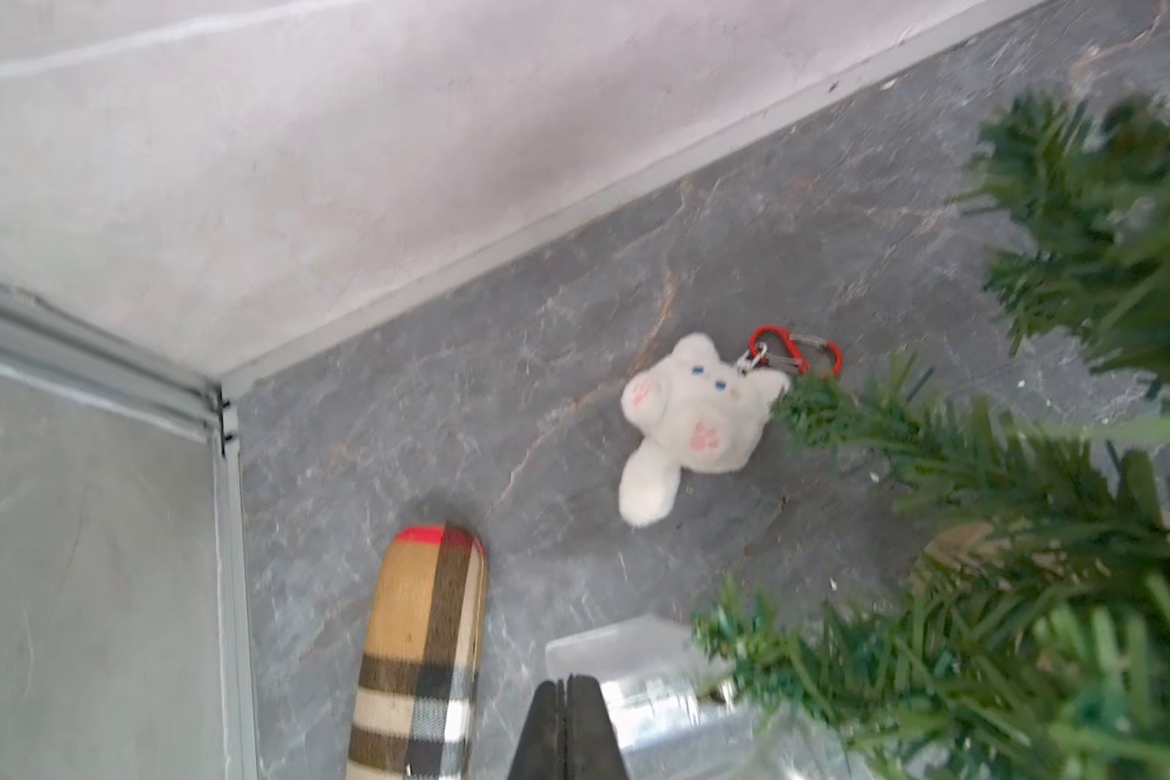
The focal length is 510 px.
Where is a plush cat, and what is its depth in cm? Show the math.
Position in the image: (688, 420)
Edge pixels: (628, 522), (724, 360)
Size in the image = sqrt((724 - 628)^2 + (522 - 360)^2) = 188 px
Physical size ≈ 9.9 cm
Distance = focal length * physical size / size in the image = 510 * 9.9 / 188 = 26.9 cm
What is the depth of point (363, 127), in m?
0.30
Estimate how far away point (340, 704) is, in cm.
31.4
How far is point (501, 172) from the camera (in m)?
0.36
